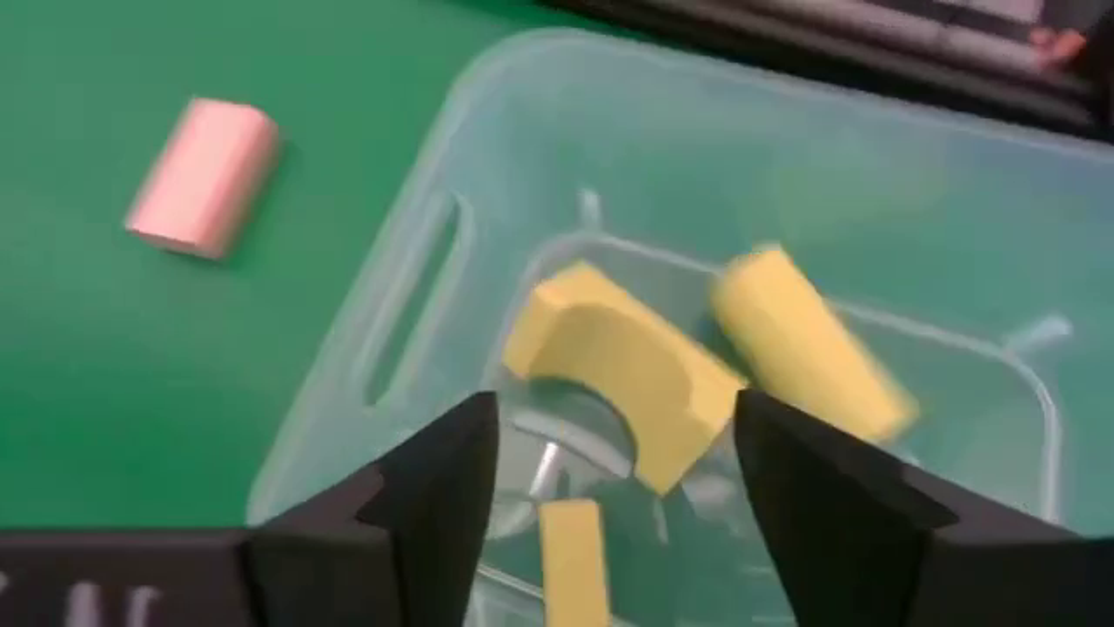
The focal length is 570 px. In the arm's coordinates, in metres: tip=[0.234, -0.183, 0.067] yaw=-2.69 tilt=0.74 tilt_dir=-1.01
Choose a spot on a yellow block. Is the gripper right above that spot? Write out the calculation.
Yellow block: at (589, 338)
Going straight down, the gripper lands at: (616, 460)
Offset right in the picture ≈ -0.006 m
Offset up in the picture ≈ 0.029 m
Picture right, in the arm's axes = (cos(yaw), sin(yaw)) = (cos(-2.69), sin(-2.69)) = (-0.900, -0.436)
Picture up, in the arm's axes = (-sin(yaw), cos(yaw)) = (0.436, -0.900)
Move = offset right × picture right + offset up × picture up = -0.006 × (-0.900, -0.436) + 0.029 × (0.436, -0.900) = (0.018, -0.023) m
New position = tip + move = (0.234, -0.183) + (0.018, -0.023) = (0.252, -0.206) m
Distance to move = √(0.018² + (-0.023)²) = 0.029 m
Lined up (within 0.02 m)? 0.029 ≥ 0.02, so no
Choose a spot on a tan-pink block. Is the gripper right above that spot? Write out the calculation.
Tan-pink block: at (187, 215)
Going straight down, the gripper lands at: (616, 460)
Offset right in the picture ≈ -0.152 m
Offset up in the picture ≈ 0.087 m
Picture right, in the arm's axes = (cos(yaw), sin(yaw)) = (cos(-2.69), sin(-2.69)) = (-0.900, -0.436)
Picture up, in the arm's axes = (-sin(yaw), cos(yaw)) = (0.436, -0.900)
Move = offset right × picture right + offset up × picture up = -0.152 × (-0.900, -0.436) + 0.087 × (0.436, -0.900) = (0.175, -0.012) m
New position = tip + move = (0.234, -0.183) + (0.175, -0.012) = (0.409, -0.195) m
Distance to move = √(0.175² + (-0.012)²) = 0.175 m
Lined up (within 0.02 m)? 0.175 ≥ 0.02, so no
